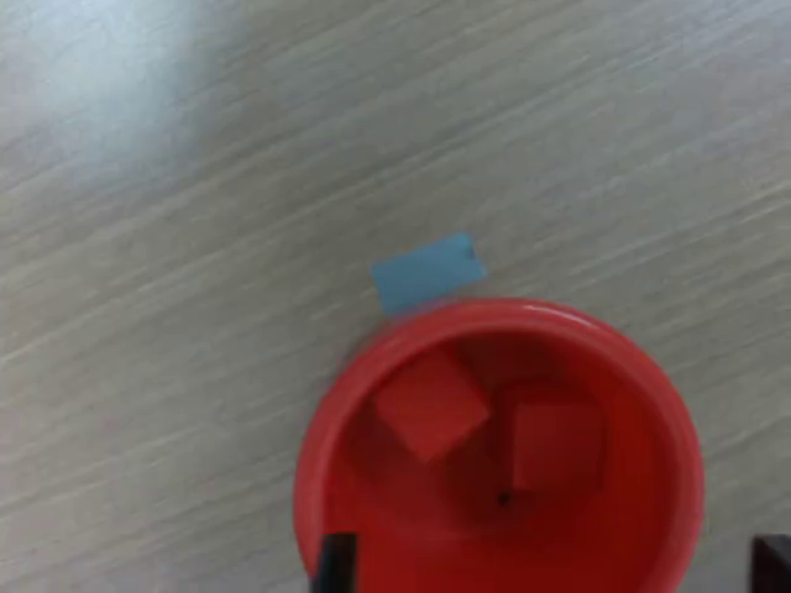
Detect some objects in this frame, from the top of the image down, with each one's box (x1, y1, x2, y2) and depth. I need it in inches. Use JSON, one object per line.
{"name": "blue tape piece", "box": [371, 233, 486, 315], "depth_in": 9.5}
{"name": "red bowl", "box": [293, 299, 703, 593], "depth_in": 9.6}
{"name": "red cube", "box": [374, 348, 489, 462], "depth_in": 8.7}
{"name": "red cube", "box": [513, 388, 603, 490], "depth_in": 8.7}

